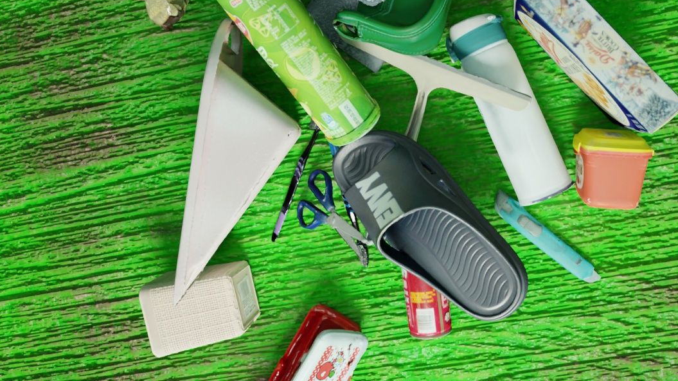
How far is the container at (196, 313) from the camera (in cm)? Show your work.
Edges: (144, 320), (255, 292)
Actual span across the line of sight ≈ 14.3 cm
Span in pixels = √((255 - 144)² + (320 - 292)²) = 114 px
Focal length ≈ 590 px
Distance from the camera = focal length × actual span / span in pixels = 590 × 14.3 / 114 = 74.0 cm
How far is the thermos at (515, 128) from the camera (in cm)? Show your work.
Edges: (468, 18), (545, 199)
Actual span across the line of sight ≈ 22.8 cm
Span in pixels = √((545 - 468)² + (199 - 18)²) = 197 px
Distance from the camera = focal length × actual span / span in pixels = 590 × 22.8 / 197 = 68.3 cm
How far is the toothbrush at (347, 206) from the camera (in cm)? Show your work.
Edges: (330, 143), (366, 266)
Actual span across the line of sight ≈ 16.1 cm
Span in pixels = √((366 - 330)² + (266 - 143)²) = 128 px
Distance from the camera = focal length × actual span / span in pixels = 590 × 16.1 / 128 = 74.2 cm
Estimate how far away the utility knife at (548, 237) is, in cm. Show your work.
Edges: (495, 197), (595, 282)
Actual span across the line of sight ≈ 15.9 cm
Span in pixels = √((595 - 495)² + (282 - 197)²) = 131 px
Distance from the camera = focal length × actual span / span in pixels = 590 × 15.9 / 131 = 71.6 cm
